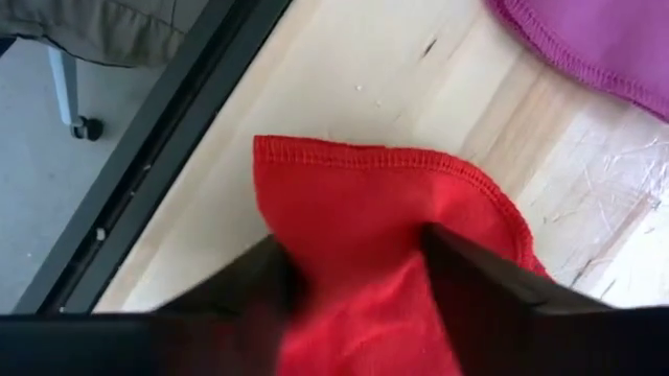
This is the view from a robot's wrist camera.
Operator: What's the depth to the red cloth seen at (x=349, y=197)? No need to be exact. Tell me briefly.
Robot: That's 95 millimeters.
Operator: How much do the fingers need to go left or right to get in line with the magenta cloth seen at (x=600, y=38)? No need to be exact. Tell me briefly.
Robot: Estimate: 72 millimeters right.
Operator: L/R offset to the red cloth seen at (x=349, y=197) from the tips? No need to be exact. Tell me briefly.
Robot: Close to 6 millimeters left.
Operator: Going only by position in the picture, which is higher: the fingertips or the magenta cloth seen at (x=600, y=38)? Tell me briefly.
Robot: The magenta cloth seen at (x=600, y=38) is higher in the picture.
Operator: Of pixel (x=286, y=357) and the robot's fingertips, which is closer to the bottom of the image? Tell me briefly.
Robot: Pixel (x=286, y=357) is closer to the bottom edge than the robot's fingertips.
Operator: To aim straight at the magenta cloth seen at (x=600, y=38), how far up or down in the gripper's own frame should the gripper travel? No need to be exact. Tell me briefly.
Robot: Go 62 millimeters up.
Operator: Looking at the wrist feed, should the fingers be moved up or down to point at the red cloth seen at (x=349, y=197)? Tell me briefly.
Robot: Looks like up.
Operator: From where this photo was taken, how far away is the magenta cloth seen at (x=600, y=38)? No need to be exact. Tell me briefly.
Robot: Roughly 104 millimeters from the viewpoint.
